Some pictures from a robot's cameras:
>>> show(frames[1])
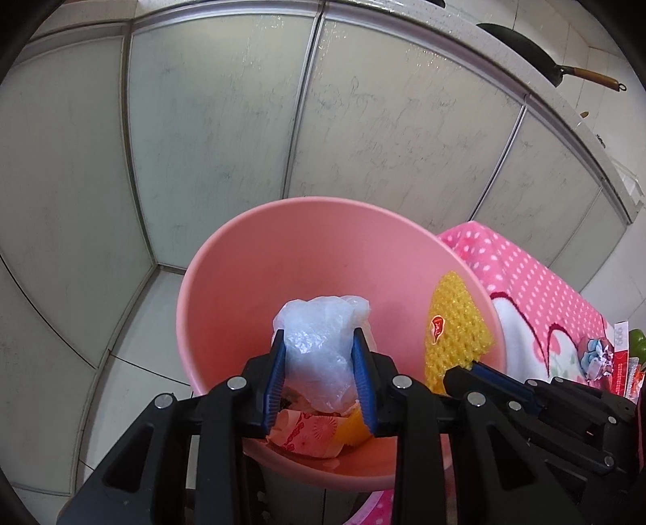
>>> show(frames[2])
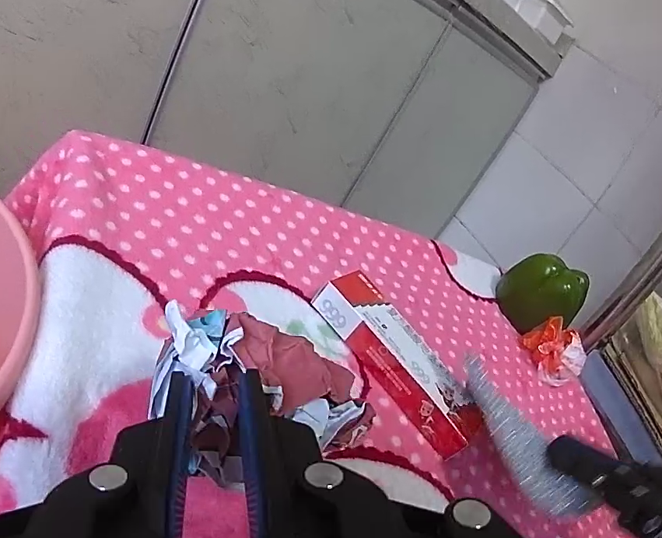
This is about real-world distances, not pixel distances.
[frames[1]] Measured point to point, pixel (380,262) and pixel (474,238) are 11.8 cm apart.
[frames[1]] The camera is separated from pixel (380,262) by 25.1 cm.
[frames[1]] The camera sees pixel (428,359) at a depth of 13.3 cm.
